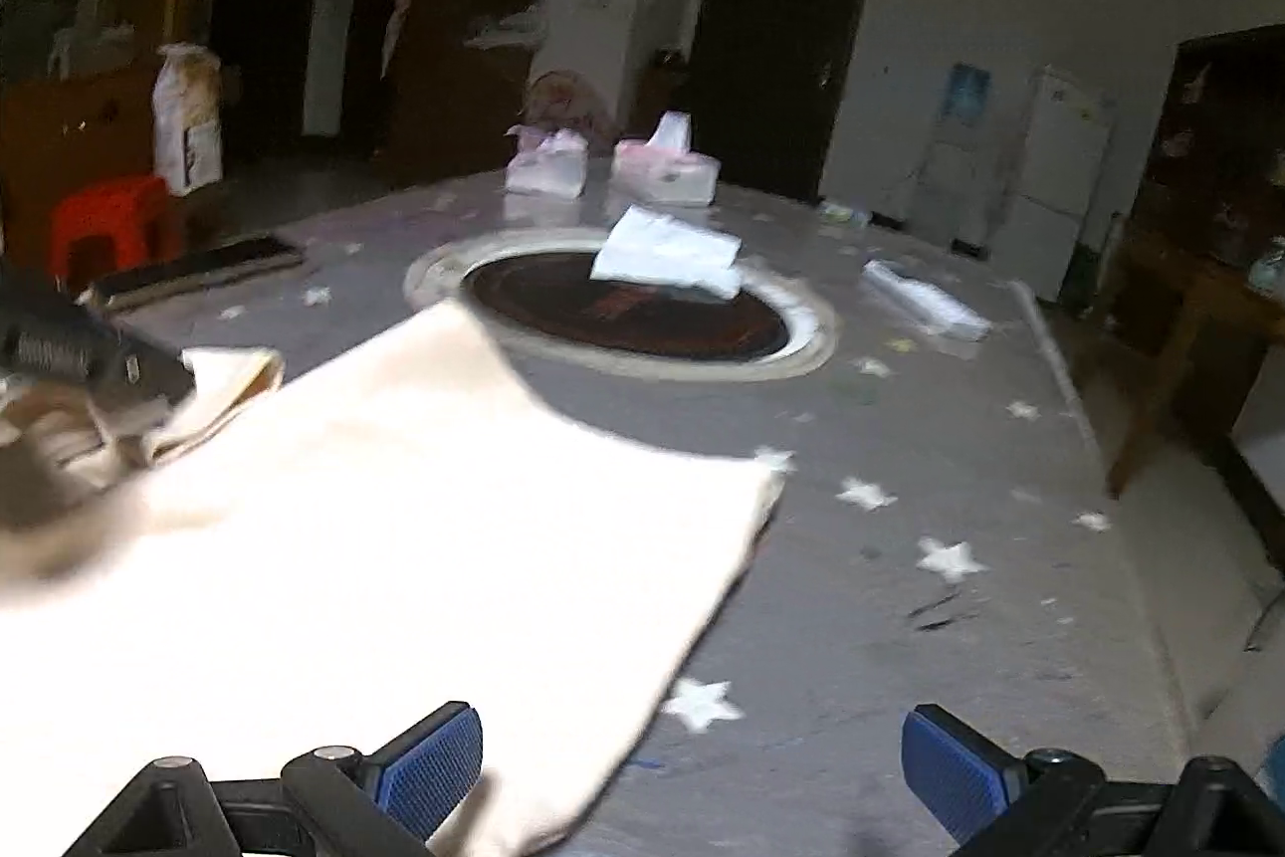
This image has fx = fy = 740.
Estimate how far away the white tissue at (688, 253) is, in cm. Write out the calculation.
Physical size ≈ 11.4 cm
Edge pixels: (606, 240), (734, 261)
Size in the image = √((734 - 606)² + (261 - 240)²) = 130 px
Distance from the camera = focal length · physical size / size in the image = 740 · 11.4 / 130 = 64.9 cm
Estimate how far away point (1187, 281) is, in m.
1.654
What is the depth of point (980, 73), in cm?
371.5
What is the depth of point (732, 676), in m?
0.230
